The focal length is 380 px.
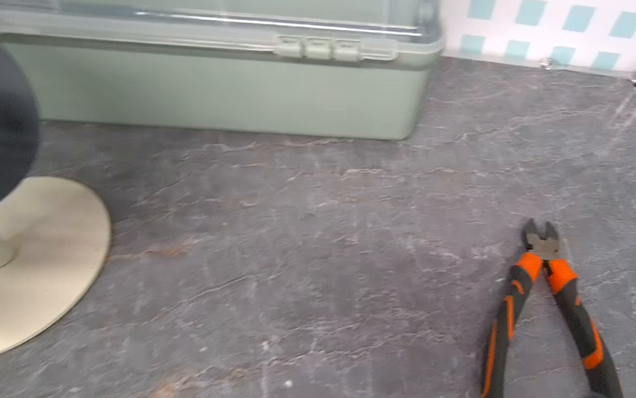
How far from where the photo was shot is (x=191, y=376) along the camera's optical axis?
0.883ft

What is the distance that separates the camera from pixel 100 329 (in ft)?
0.966

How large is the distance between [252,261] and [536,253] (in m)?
0.232

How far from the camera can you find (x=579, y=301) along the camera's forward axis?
0.826 ft

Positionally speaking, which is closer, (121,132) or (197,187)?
(197,187)

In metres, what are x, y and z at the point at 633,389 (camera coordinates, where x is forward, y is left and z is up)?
(0.230, -0.229, -0.130)

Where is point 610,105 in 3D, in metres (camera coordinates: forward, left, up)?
(0.399, -0.352, 0.106)

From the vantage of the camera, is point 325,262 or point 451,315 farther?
point 325,262

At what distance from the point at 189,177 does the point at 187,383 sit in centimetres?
16.9

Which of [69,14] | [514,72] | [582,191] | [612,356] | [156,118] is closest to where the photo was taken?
[612,356]

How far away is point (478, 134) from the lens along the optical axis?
1.253ft

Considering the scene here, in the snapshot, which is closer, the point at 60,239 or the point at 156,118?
the point at 60,239

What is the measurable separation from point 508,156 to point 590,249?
0.116 metres

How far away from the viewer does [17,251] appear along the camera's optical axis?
33.2cm

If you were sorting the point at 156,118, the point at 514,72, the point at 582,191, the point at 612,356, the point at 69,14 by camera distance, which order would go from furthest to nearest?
1. the point at 514,72
2. the point at 156,118
3. the point at 582,191
4. the point at 69,14
5. the point at 612,356

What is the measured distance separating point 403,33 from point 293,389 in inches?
9.70

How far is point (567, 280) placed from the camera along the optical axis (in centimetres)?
26.2

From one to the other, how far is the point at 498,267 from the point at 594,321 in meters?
0.083

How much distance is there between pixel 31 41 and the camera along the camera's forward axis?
0.330 metres

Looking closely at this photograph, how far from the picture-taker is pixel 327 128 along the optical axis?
1.227 ft

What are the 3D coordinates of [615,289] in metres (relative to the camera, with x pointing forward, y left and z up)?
(0.273, -0.251, -0.071)

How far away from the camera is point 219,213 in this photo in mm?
344

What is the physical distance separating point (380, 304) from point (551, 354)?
0.133 metres
